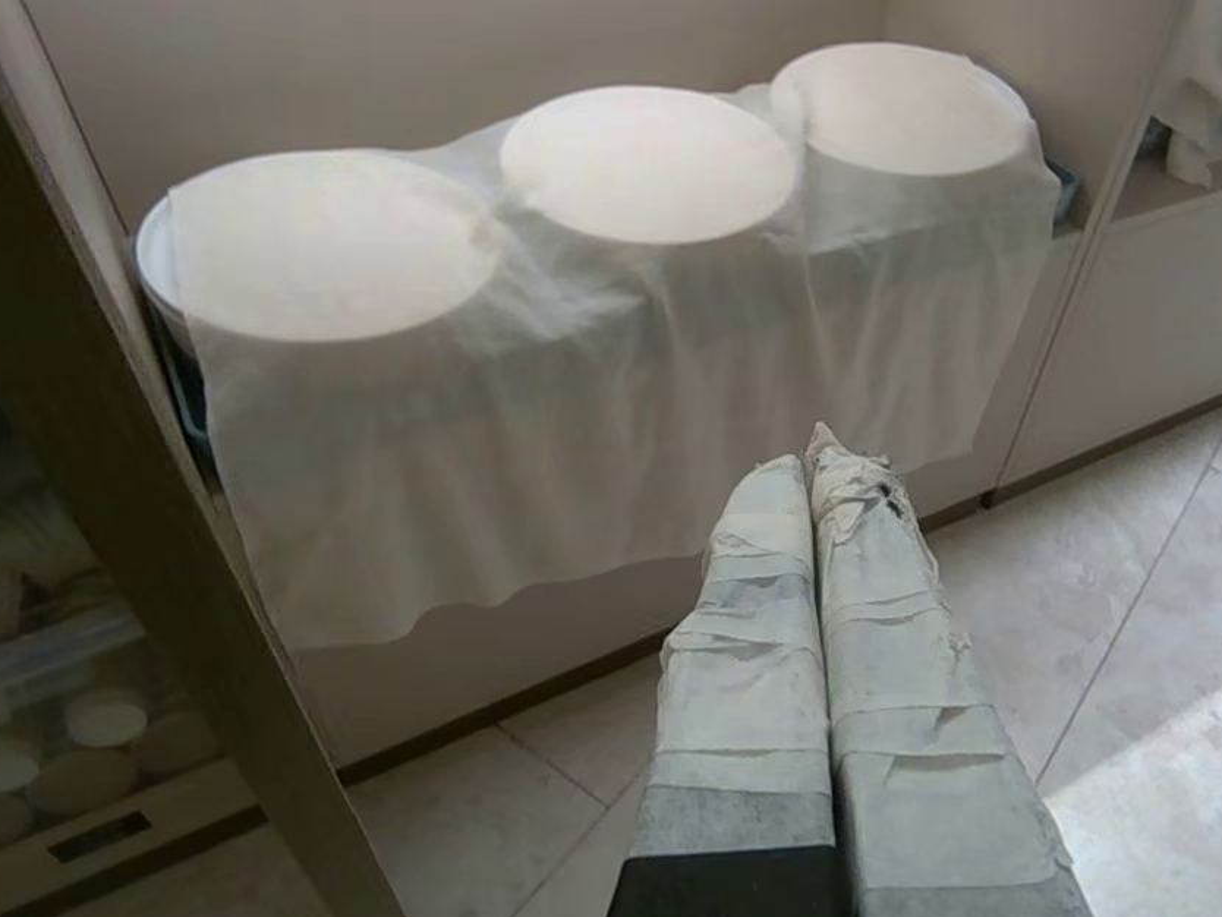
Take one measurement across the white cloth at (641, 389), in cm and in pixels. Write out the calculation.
True size ≈ 44.3 cm
Endpoints: (563, 96), (687, 557)
Size in pixels = √((687 − 563)² + (557 − 96)²) = 477 px
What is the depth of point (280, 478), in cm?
65.6
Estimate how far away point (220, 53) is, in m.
0.80
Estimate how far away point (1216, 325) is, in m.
1.25
